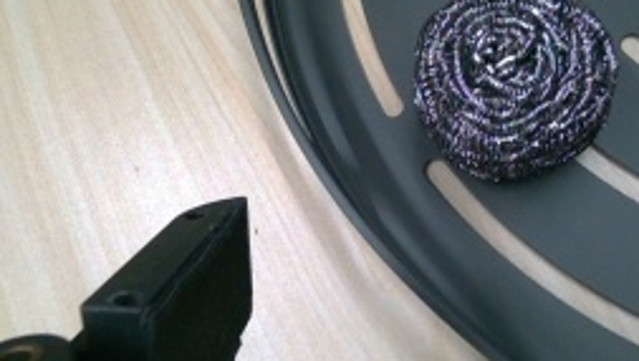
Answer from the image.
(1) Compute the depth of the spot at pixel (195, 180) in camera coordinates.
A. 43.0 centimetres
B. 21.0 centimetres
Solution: B. 21.0 centimetres
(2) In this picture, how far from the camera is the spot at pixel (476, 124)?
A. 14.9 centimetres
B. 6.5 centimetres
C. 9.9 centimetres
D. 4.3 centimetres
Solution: A. 14.9 centimetres
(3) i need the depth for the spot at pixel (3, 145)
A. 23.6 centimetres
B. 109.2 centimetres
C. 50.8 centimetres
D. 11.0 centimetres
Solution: A. 23.6 centimetres
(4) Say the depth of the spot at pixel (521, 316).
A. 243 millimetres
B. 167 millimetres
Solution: B. 167 millimetres
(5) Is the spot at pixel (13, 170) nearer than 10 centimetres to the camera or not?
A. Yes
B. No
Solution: B. No
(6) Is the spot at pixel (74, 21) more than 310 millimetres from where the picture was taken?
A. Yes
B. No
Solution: B. No
